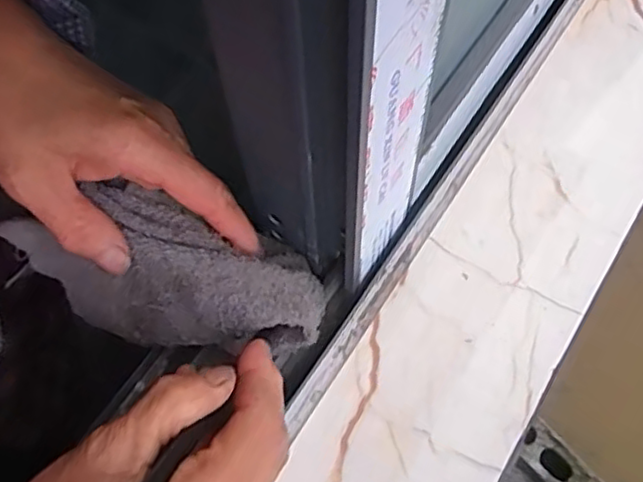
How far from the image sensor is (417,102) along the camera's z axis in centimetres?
25.4

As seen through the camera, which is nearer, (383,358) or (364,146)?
(364,146)

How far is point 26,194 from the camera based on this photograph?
0.887 ft

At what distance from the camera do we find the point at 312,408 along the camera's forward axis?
0.339 meters

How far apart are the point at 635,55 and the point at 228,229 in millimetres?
292

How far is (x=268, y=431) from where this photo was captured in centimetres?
25.5

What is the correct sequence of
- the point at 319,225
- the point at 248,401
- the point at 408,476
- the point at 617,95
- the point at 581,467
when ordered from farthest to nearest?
1. the point at 581,467
2. the point at 617,95
3. the point at 408,476
4. the point at 319,225
5. the point at 248,401

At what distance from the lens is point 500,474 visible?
1.073 ft

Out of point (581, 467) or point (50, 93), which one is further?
point (581, 467)

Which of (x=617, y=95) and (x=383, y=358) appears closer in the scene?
(x=383, y=358)

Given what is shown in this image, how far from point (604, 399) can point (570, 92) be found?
101.92 inches

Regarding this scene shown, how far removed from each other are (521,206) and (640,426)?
8.564 feet

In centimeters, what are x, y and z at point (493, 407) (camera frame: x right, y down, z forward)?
(8.7, 8.5, 34.1)

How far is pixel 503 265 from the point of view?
0.370 metres

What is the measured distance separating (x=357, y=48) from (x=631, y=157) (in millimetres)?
276

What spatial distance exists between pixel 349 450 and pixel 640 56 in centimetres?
30.4

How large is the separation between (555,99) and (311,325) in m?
0.220

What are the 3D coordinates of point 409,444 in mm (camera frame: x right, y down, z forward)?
(43, 101, 333)

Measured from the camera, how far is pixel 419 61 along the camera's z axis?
22.5cm

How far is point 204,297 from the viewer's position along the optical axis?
0.986 feet

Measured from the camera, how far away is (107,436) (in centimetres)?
23.9

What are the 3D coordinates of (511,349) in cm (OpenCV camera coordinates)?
(10.0, 5.7, 35.3)

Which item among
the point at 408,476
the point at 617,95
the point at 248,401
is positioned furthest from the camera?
the point at 617,95
